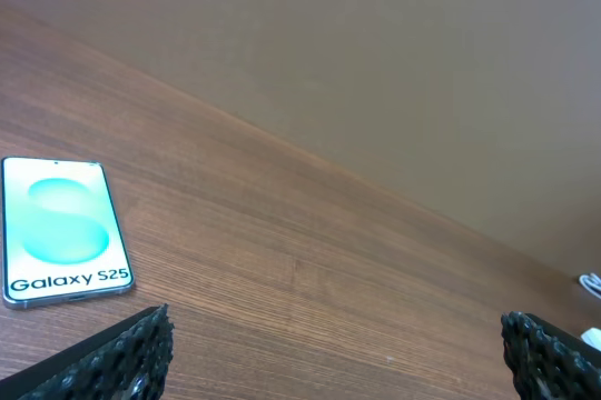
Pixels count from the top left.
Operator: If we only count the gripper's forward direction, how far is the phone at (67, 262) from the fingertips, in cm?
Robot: 13.3 cm
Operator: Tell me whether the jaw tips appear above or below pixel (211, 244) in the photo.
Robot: below
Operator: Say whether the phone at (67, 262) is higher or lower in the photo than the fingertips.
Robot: higher
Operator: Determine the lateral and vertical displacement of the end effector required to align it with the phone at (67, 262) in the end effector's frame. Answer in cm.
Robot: 19.4 cm left; 7.6 cm down
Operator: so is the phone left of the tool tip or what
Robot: yep
